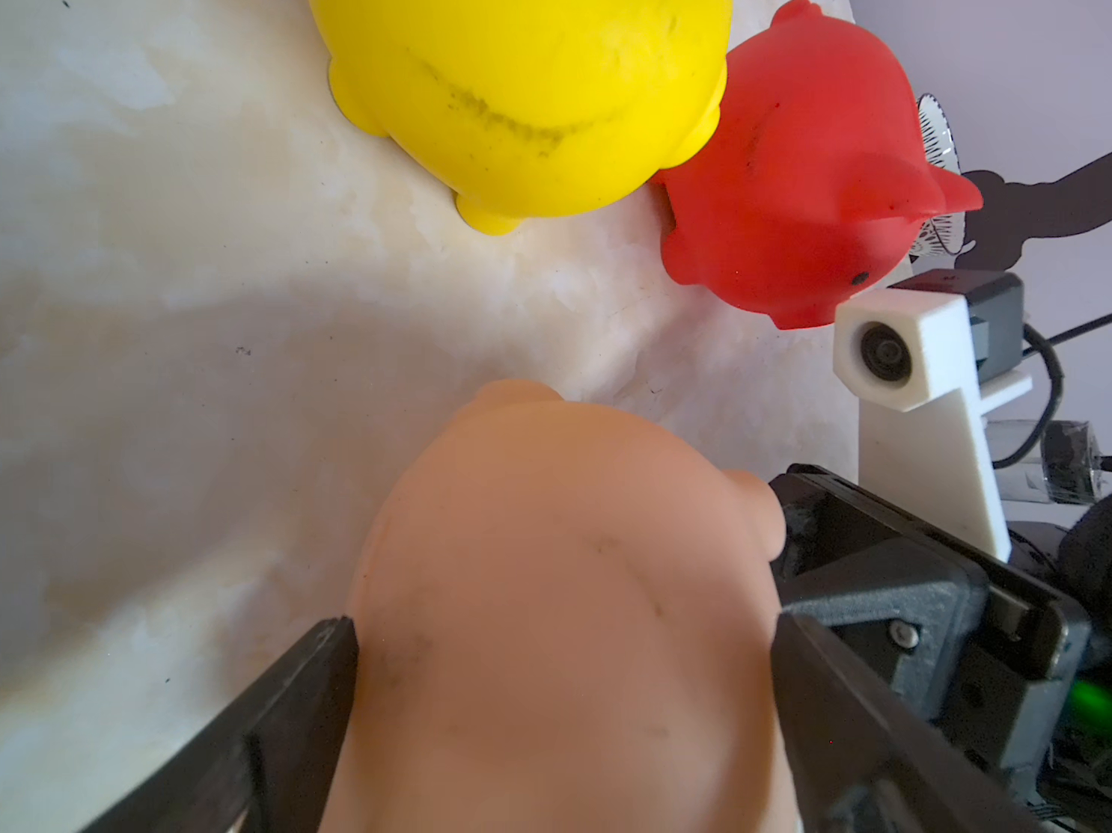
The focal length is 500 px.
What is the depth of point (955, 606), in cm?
14.7
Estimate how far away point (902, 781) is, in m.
0.062
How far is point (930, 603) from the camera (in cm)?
14.6
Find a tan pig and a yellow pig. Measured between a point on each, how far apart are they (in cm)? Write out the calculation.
Tan pig: pixel (557, 556), depth ≈ 9.1 cm
Yellow pig: pixel (519, 66), depth ≈ 10.8 cm
Gap in the image plane ≈ 9.3 cm
Depth gap = 10.8 − 9.1 = 1.7 cm
Distance = √(gap in the image plane² + depth gap²) = √(9.3² + 1.7²) = 9.5 cm
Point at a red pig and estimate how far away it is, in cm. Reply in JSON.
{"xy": [792, 167], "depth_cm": 18.7}
